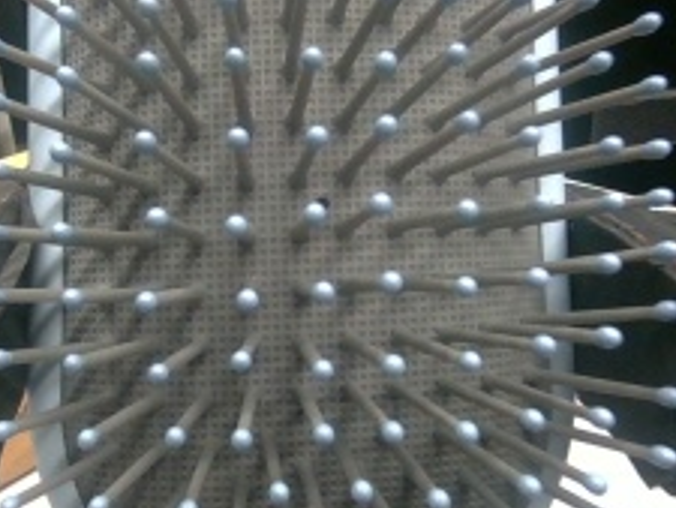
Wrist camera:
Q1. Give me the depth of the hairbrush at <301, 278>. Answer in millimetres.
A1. Approximately 97 millimetres.

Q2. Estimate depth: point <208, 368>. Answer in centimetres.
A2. Approximately 9.4 centimetres.

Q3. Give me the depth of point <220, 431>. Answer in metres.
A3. Approximately 0.094 metres.

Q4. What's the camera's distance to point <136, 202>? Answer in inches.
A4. Approximately 3.7 inches.

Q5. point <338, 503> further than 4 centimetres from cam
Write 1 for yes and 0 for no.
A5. 1

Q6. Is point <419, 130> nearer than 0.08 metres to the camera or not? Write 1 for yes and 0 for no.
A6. 0

